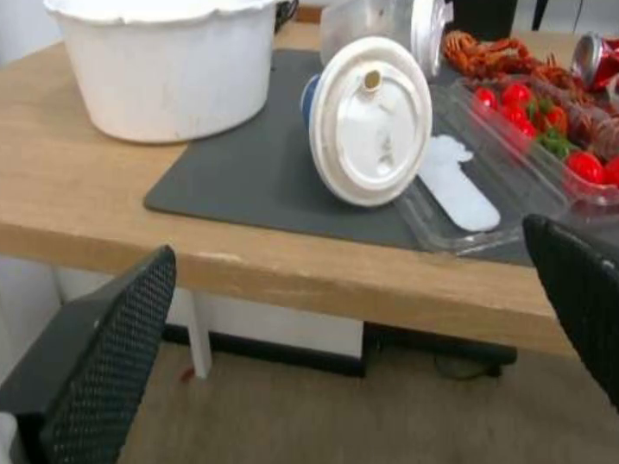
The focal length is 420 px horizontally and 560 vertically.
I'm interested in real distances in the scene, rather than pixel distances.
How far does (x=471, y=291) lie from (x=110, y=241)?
0.774 ft

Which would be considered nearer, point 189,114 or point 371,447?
point 189,114

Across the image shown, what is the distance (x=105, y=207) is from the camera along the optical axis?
31.8 centimetres

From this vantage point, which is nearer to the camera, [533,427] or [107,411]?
[107,411]

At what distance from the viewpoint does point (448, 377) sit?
1.168 metres

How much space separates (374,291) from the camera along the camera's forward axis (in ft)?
0.835

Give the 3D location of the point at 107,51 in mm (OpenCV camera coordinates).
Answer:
(-168, -113, 344)

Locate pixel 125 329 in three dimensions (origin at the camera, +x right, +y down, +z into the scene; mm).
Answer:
(-40, 16, 92)

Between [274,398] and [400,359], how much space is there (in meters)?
0.369

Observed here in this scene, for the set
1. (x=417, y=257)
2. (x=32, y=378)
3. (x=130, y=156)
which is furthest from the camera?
(x=130, y=156)

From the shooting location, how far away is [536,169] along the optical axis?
31.1 centimetres

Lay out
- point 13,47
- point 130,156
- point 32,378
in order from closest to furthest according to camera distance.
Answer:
1. point 32,378
2. point 130,156
3. point 13,47

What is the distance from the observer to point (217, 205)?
1.039ft

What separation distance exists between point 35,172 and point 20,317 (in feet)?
2.989

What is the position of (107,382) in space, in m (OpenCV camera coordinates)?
(-0.040, 0.023, 0.085)

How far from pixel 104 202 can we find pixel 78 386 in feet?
0.904

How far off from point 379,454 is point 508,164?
2.657ft

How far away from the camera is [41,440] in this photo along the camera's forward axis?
68 mm

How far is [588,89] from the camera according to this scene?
0.484 m

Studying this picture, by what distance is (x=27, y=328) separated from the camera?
1109mm

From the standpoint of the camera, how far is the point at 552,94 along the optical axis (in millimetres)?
412

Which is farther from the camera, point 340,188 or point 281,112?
point 281,112

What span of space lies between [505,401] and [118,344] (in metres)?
1.213
